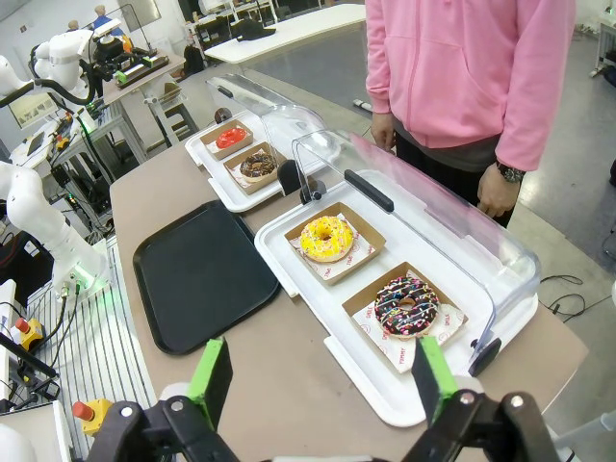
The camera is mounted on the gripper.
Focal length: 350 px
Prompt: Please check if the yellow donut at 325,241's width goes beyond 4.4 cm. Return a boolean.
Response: True

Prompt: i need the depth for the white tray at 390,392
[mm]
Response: About 431 mm.

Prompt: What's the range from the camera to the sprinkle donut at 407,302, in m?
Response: About 0.477 m.

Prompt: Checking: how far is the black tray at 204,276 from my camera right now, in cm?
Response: About 66.2 cm.

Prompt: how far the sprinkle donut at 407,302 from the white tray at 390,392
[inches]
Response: About 5.1 in.

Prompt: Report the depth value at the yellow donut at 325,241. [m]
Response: About 0.616 m.

